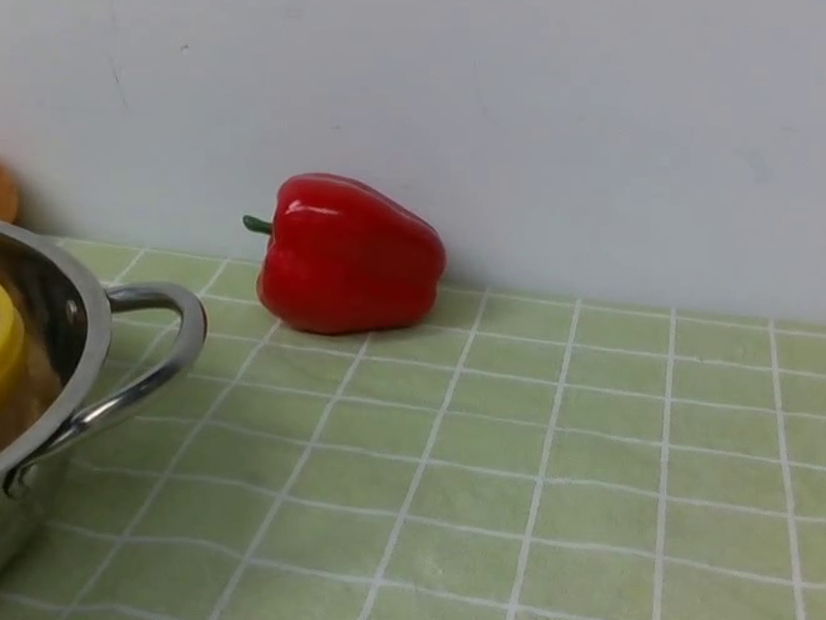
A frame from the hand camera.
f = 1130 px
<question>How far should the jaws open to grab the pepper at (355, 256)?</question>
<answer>Roughly 87 mm</answer>
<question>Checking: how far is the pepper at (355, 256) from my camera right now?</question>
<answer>Roughly 530 mm</answer>
